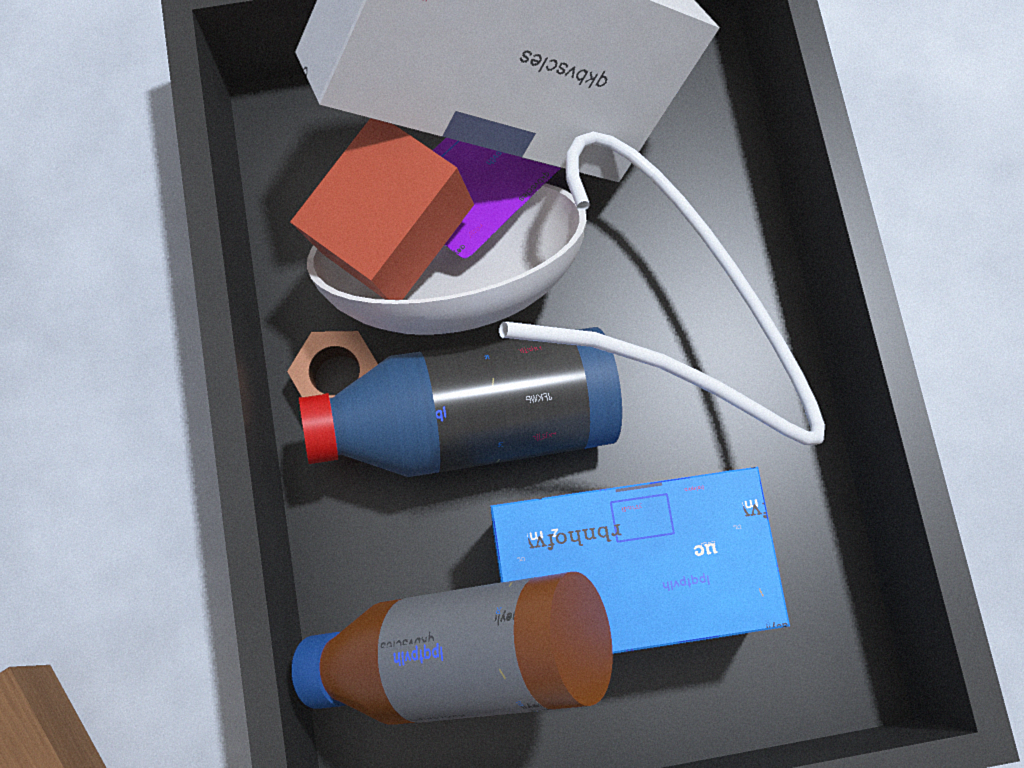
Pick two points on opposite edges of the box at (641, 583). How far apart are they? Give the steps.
Actual size ≈ 6.6 cm
Opposite edges: (627, 486), (651, 647)
Size in pixels = √((651 − 627)² + (647 − 486)²) = 163 px
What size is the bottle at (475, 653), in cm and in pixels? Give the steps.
Actual size ≈ 13.2 cm
Opposite edges: (293, 679), (610, 634)
Size in pixels = √((610 − 293)² + (679 − 634)²) = 320 px
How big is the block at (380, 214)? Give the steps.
Actual size ≈ 6.3 cm
Opposite edges: (341, 267), (430, 150)
Size in pixels = √((430 − 341)² + (267 − 150)²) = 147 px
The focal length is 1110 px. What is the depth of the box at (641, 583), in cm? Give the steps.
Depth = focal length × actual size ÷ size in pixels = 1110 × 6.6 ÷ 163 = 44.9 cm
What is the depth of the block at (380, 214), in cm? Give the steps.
Depth = focal length × actual size ÷ size in pixels = 1110 × 6.3 ÷ 147 = 47.6 cm
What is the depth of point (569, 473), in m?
0.539
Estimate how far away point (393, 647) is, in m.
0.421
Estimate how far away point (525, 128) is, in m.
0.496
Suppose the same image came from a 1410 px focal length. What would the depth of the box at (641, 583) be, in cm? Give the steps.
Depth = focal length × actual size ÷ size in pixels = 1410 × 6.6 ÷ 163 = 57.1 cm
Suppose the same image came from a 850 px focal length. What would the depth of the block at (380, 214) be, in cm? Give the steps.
Depth = focal length × actual size ÷ size in pixels = 850 × 6.3 ÷ 147 = 36.4 cm
